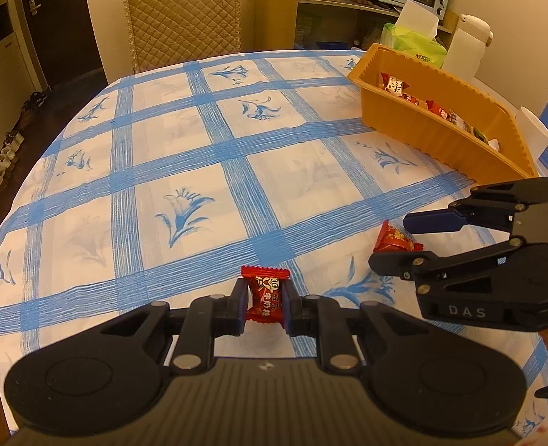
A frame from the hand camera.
straight-line distance the spot at pixel 412,385 to the spot at pixel 168,142 (centimetres)	29.1
camera depth of the spot at pixel 422,91 (centimetres)	35.8
camera-to-spot at pixel 267,78 distance (centimetres)	35.6
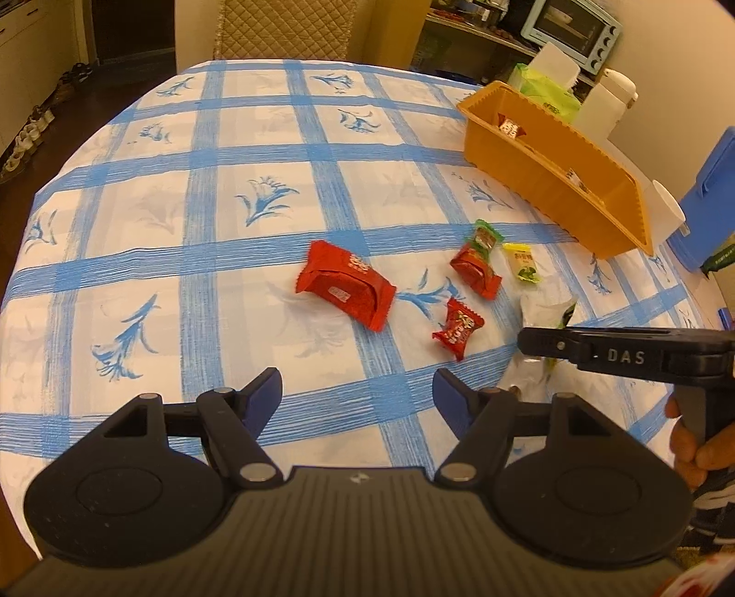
straight-line distance the spot at pixel 164,268 to the spot at pixel 297,153 (centimetres)	16.9
camera depth of the spot at pixel 297,153 (centimetres)	30.9
camera-to-spot at pixel 560,412 distance (centimetres)	7.7
